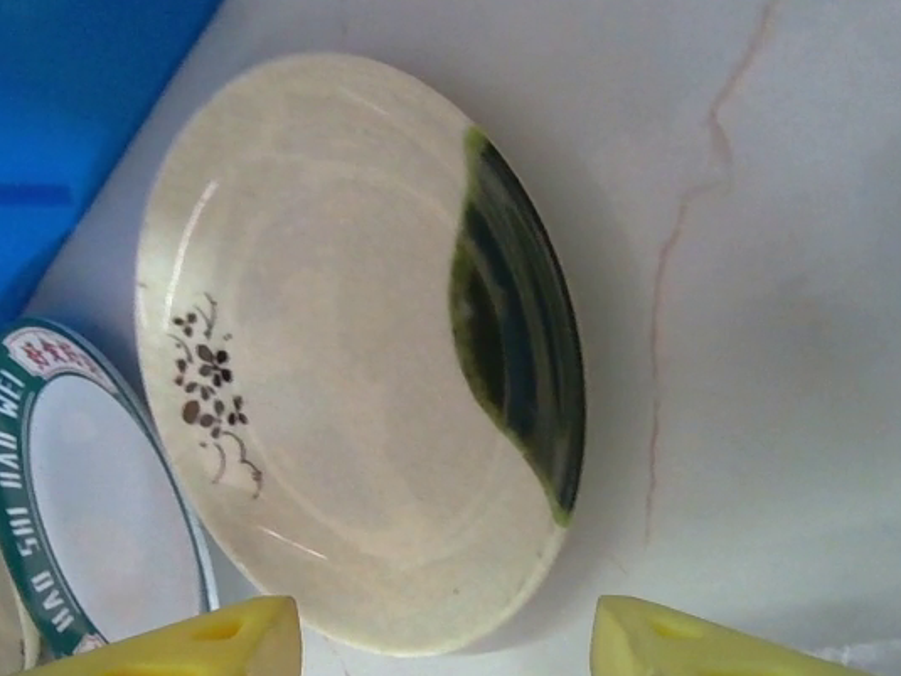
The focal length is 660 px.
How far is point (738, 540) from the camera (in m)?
0.134
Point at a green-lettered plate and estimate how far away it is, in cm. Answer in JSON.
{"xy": [105, 494], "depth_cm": 28.2}
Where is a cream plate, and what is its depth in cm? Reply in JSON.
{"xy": [357, 343], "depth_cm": 18.1}
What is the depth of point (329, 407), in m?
0.193
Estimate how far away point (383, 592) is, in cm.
18.8
